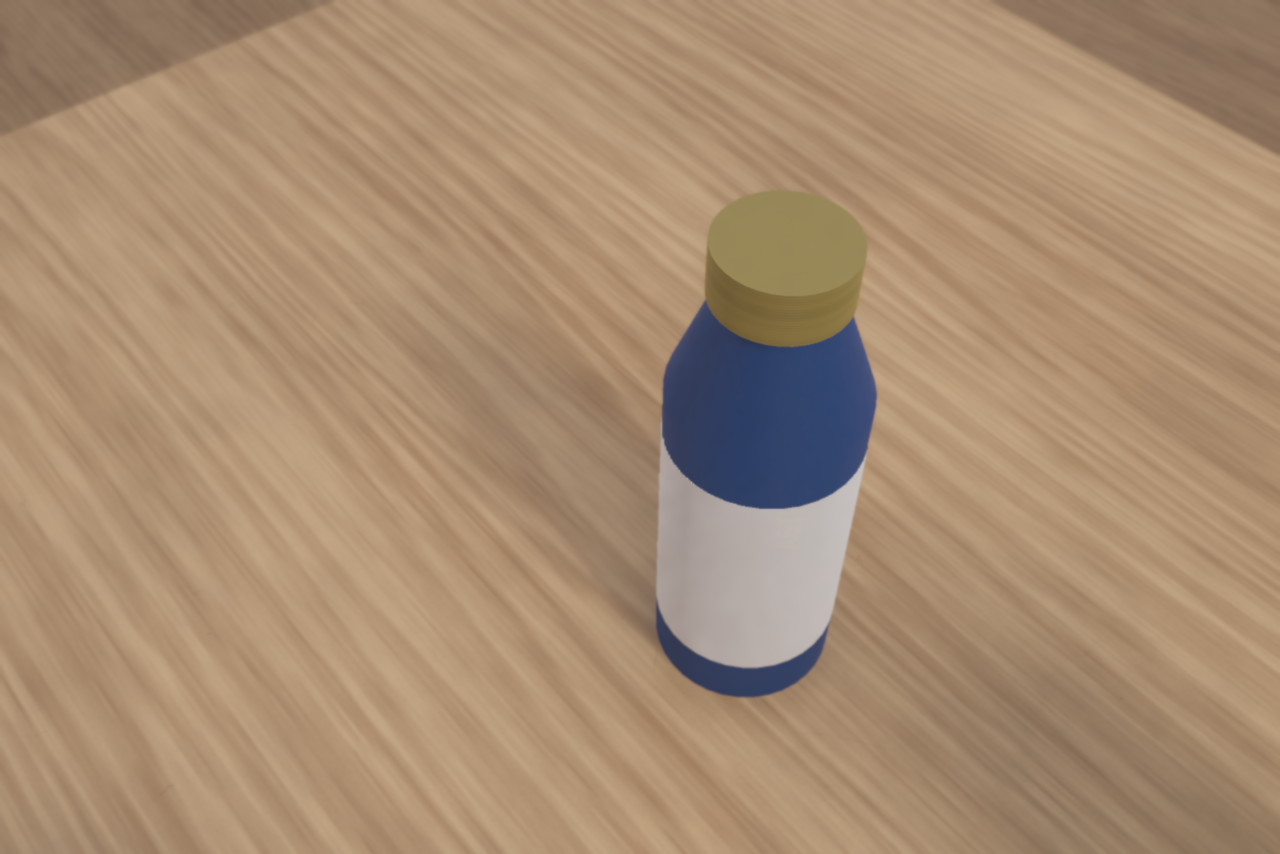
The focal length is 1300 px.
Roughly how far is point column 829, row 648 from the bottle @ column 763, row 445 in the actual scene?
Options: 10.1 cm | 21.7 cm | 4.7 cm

10.1 cm

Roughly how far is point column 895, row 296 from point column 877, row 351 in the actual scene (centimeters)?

2.7 cm

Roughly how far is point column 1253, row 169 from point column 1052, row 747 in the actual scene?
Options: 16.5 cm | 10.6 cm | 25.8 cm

25.8 cm

